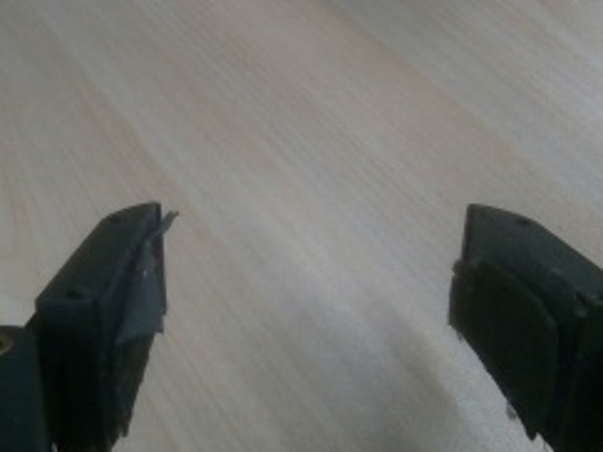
Operator: From the camera, how far is pixel (48, 187)?
Robot: approximately 0.149 meters
Operator: Depth estimate for pixel (204, 137), please.
Robot: approximately 0.157 meters
Operator: i need the depth for pixel (21, 214)
Robot: approximately 0.145 meters
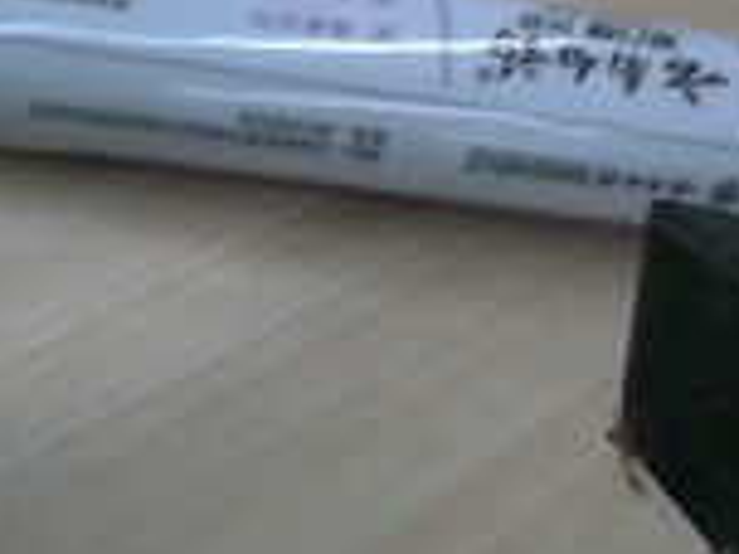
Operator: From the camera, how far is pixel (60, 99)?
Robot: approximately 0.130 meters
Operator: Depth estimate for pixel (51, 493), please.
Robot: approximately 0.123 meters
Operator: i need the depth for pixel (498, 94)
Robot: approximately 0.144 meters
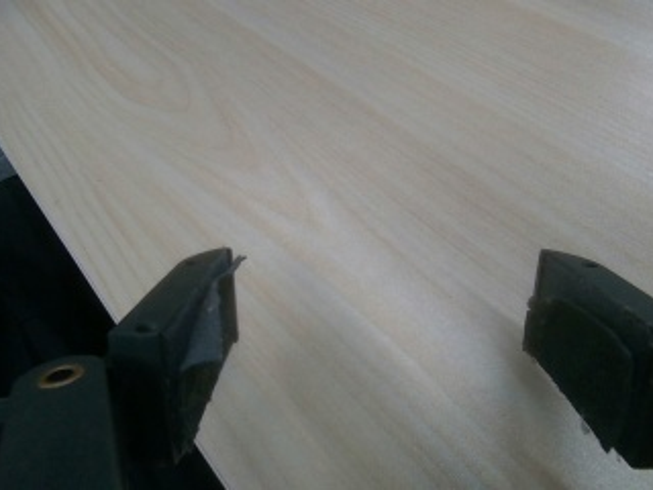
Operator: From the camera, how far is pixel (651, 348)?
Robot: approximately 0.061 meters
Operator: Depth estimate for pixel (535, 217), please.
Robot: approximately 0.129 meters
Operator: i need the depth for pixel (145, 239)
Robot: approximately 0.146 meters
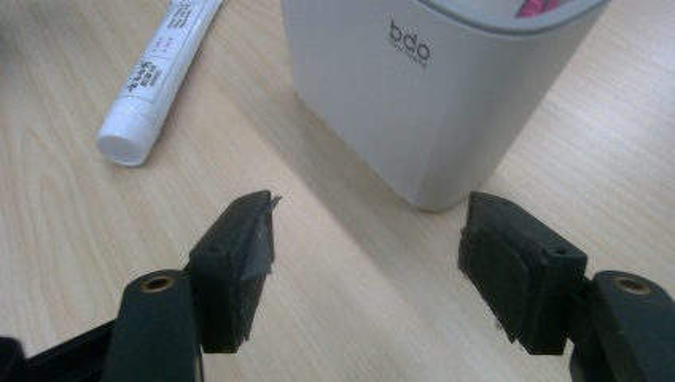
Operator: From the camera, how far is pixel (228, 234)?
Robot: approximately 0.074 meters
Operator: Depth estimate for pixel (228, 250), please.
Robot: approximately 0.068 meters
Operator: i need the depth for pixel (101, 343)
Robot: approximately 0.061 meters
